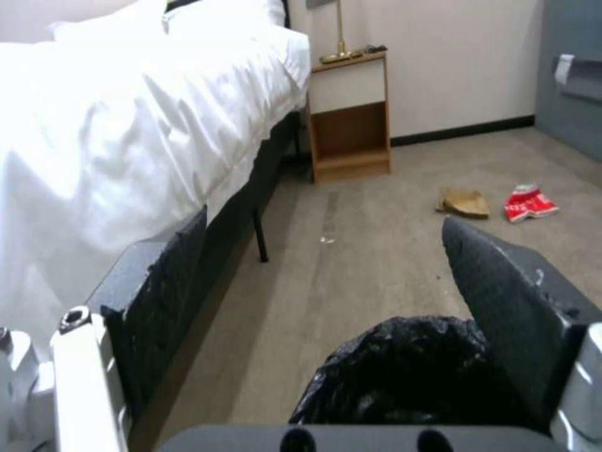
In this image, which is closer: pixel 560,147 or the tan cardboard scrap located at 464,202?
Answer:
the tan cardboard scrap located at 464,202
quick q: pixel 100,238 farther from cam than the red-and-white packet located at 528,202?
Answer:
no
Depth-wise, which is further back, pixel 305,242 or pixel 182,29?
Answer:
pixel 182,29
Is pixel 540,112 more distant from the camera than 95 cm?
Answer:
yes
